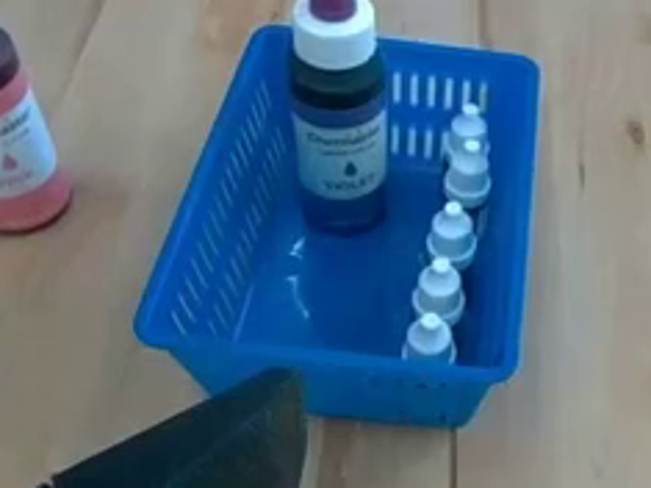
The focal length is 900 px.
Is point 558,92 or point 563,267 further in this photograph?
point 558,92

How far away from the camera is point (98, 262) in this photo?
374mm

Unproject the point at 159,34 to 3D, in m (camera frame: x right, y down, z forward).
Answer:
(-0.076, -0.100, 0.465)

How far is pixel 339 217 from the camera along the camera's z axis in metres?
0.364

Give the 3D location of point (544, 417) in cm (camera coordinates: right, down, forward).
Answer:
(7.8, 6.2, 31.5)

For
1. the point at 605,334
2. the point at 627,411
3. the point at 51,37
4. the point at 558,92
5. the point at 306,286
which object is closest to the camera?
the point at 627,411

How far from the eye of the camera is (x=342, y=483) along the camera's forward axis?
0.306 m

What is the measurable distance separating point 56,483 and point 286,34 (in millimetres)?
306

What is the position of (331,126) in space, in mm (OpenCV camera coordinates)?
(3, -41, 328)

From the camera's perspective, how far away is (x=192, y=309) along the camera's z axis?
0.307 m

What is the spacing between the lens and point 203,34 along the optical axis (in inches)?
18.28

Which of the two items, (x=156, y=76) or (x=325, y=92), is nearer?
(x=325, y=92)

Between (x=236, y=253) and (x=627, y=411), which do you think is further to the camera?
(x=236, y=253)

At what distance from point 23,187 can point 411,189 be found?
146 mm

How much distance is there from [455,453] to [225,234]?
0.112 m

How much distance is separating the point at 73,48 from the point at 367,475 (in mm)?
261

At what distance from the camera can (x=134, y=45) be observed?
1.512 feet

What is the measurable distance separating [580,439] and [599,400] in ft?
0.059

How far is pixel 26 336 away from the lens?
0.354m

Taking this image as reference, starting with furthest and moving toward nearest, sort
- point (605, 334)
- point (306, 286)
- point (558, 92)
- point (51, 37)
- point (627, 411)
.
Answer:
point (51, 37) > point (558, 92) > point (306, 286) > point (605, 334) > point (627, 411)

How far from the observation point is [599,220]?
0.373m

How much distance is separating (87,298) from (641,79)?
0.270 m

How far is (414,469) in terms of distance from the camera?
306 mm
